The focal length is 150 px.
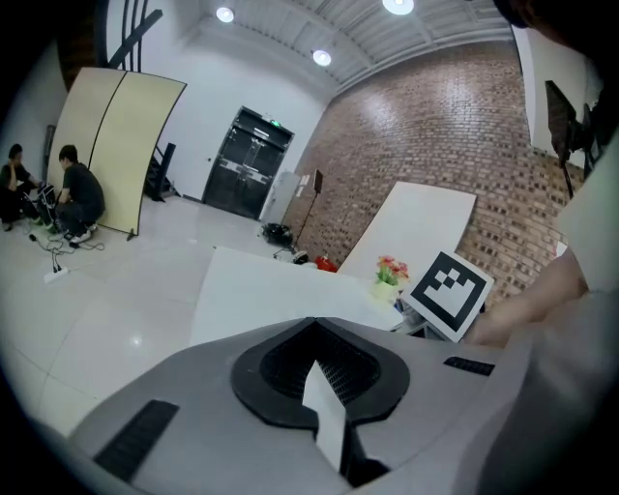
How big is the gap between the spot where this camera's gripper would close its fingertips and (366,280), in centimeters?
73.5

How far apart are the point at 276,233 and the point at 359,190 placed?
6.715 ft

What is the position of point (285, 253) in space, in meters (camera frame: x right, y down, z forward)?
(-0.556, 0.155, 2.975)

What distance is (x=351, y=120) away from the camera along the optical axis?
2.709 meters

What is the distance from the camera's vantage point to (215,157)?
3461 mm

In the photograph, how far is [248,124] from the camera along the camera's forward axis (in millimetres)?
3504

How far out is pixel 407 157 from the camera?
1495 millimetres

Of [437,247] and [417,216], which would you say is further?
[417,216]

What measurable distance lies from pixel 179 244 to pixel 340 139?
3618 millimetres

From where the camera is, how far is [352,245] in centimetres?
194.9

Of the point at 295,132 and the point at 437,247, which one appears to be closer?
the point at 437,247

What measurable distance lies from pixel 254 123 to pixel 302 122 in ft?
5.259

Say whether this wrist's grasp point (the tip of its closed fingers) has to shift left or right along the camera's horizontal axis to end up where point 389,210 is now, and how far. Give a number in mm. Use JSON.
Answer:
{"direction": "right", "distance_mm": 821}

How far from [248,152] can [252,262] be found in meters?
4.970

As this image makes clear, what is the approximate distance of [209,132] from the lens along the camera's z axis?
10.088 feet

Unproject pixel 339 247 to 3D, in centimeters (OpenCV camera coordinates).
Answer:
(40.0, 2.5, 213.0)

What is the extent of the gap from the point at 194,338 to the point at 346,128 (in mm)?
4009

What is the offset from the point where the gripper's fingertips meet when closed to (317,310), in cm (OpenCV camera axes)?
(0.4, 10.6, 23.3)

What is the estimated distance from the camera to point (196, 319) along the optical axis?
0.175 metres

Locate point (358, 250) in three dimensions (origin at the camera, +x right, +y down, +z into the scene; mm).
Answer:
(489, 50, 1529)

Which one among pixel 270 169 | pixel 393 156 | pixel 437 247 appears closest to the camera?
pixel 437 247

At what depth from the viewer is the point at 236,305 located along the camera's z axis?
9.59 inches

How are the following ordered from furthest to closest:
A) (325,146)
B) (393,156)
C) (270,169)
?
(270,169) → (325,146) → (393,156)

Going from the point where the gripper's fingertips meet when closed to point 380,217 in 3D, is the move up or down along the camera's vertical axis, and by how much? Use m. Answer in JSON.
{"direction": "up", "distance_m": 0.374}

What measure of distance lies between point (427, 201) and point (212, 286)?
1673mm

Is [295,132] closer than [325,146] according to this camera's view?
No

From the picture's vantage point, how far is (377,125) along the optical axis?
79.36 inches
